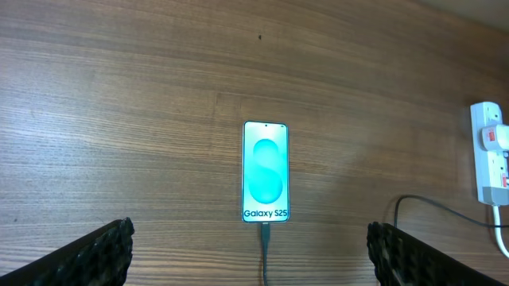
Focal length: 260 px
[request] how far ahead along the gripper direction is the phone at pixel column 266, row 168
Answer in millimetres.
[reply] Roughly 255 mm
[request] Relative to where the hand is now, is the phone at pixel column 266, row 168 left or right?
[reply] Right
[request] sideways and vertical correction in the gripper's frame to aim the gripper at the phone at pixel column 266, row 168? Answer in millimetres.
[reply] Right 16 mm; down 127 mm
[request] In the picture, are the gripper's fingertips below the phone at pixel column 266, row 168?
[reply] Yes
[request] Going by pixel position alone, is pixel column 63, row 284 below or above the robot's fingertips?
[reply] Below
